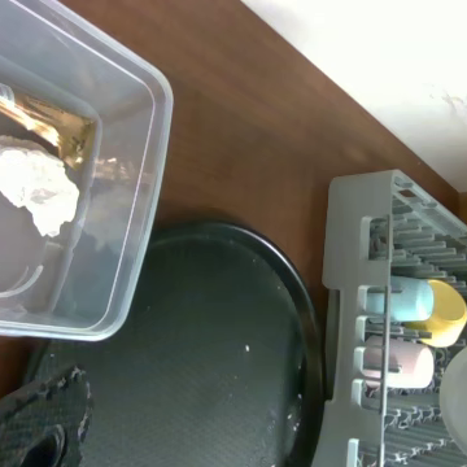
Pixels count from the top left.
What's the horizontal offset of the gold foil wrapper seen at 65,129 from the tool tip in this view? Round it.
left 7 inches

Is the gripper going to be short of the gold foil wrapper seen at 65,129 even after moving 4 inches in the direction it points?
yep

